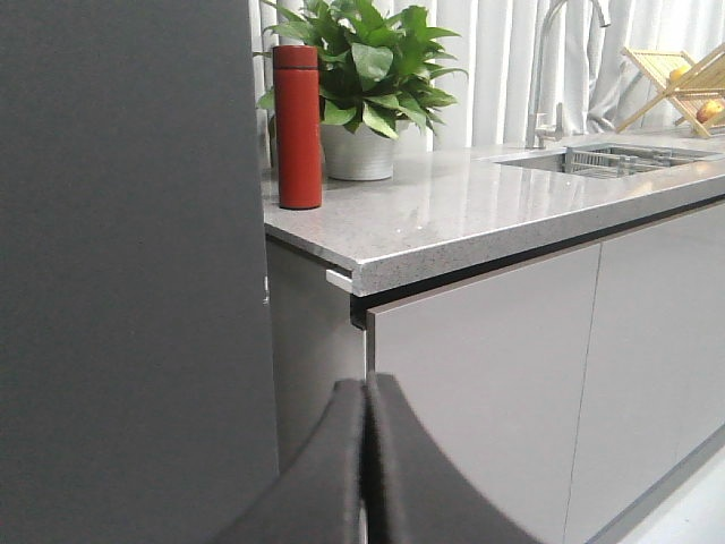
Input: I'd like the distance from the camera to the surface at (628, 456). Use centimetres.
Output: Estimated at 128.4 cm.
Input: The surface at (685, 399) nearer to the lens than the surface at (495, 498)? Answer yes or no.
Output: No.
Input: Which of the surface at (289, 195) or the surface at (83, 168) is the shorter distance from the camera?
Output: Pretty sure it's the surface at (83, 168).
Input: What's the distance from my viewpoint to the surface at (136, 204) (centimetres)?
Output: 42.7 cm.
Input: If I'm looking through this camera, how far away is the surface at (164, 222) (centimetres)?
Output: That's 44.5 cm.
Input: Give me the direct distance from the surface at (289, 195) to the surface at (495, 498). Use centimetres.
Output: 63.4 cm or so.
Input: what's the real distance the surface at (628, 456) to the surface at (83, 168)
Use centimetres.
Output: Close to 130.5 cm.
